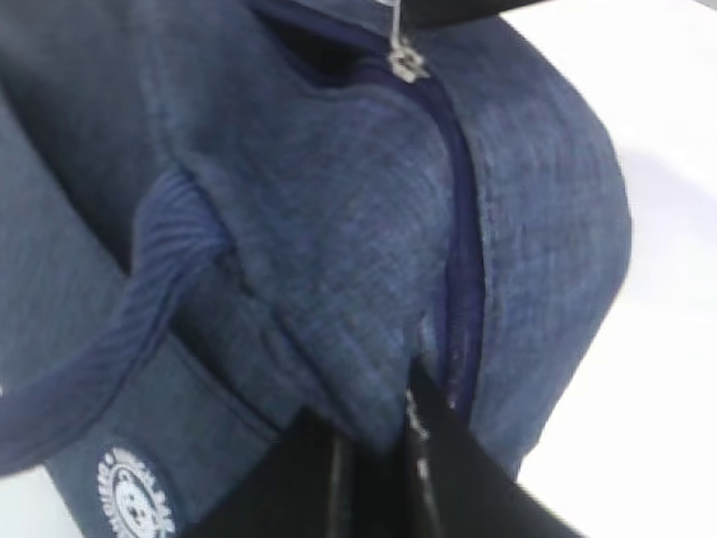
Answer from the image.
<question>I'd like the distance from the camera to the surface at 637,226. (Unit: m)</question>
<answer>0.373 metres</answer>
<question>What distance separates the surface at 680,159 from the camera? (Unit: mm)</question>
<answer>413 millimetres</answer>
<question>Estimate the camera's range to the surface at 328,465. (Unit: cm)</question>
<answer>8.1 centimetres</answer>
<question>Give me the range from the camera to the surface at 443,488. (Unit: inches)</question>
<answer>3.0 inches</answer>
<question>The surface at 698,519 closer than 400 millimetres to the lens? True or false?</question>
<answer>True</answer>
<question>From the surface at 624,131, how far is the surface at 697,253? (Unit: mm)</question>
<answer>99 millimetres</answer>
